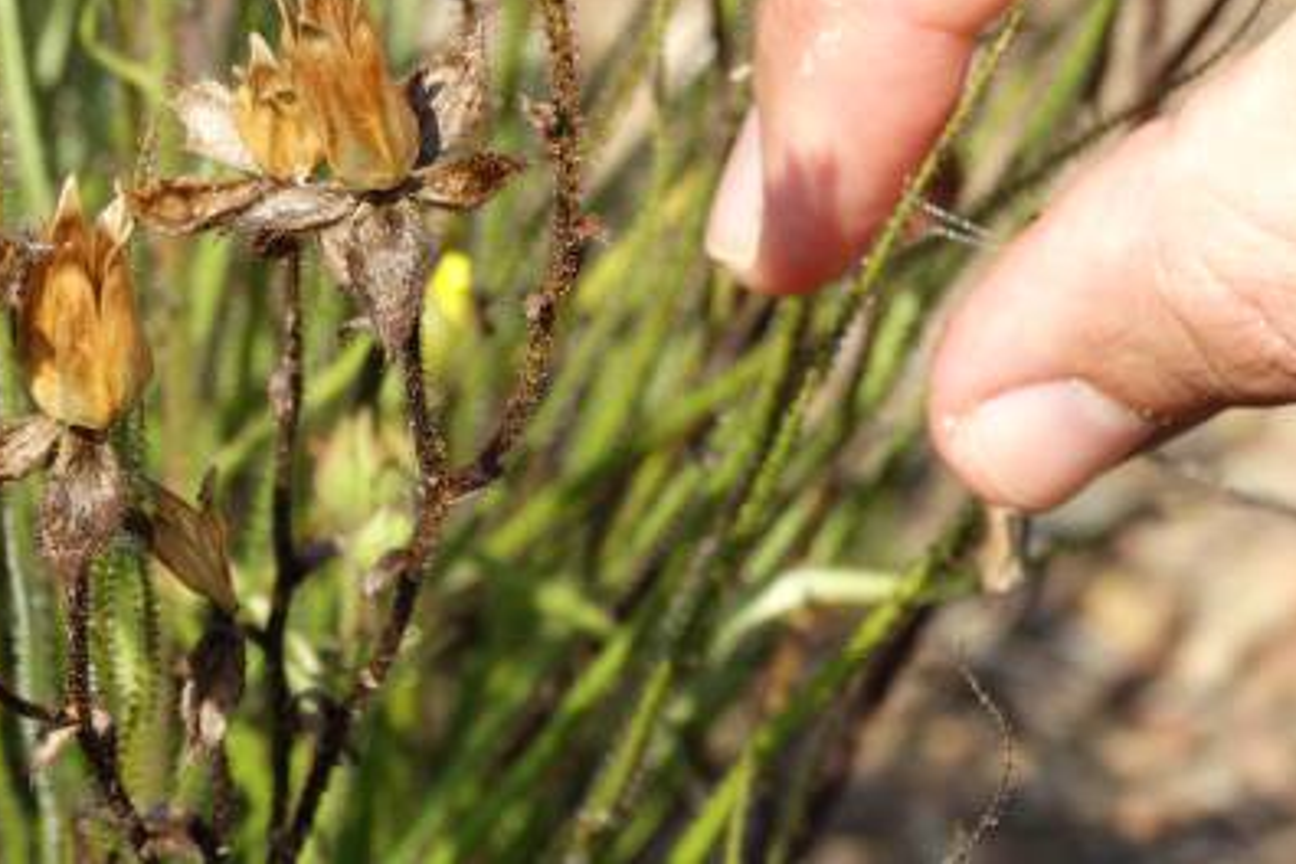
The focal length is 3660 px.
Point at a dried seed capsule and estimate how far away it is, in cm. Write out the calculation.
Pixel: (83, 319)
Endpoints: (70, 178), (83, 427)
Apparent span = √((83 − 70)² + (427 − 178)²) = 249 px
Real span ≈ 1.5 cm
Distance = focal length × real span ÷ apparent span = 3660 × 1.5 ÷ 249 = 22.0 cm
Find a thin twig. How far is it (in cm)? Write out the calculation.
Pixel: (283, 548)
Endpoints: (276, 829), (296, 247)
Apparent span = √((296 − 276)² + (829 − 247)²) = 582 px
Real span ≈ 4.1 cm
Distance = focal length × real span ÷ apparent span = 3660 × 4.1 ÷ 582 = 25.8 cm
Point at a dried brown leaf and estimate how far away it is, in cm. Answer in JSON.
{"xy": [384, 266], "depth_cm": 22.0}
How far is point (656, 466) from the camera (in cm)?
35.5
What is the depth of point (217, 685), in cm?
25.2
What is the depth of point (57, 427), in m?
0.222
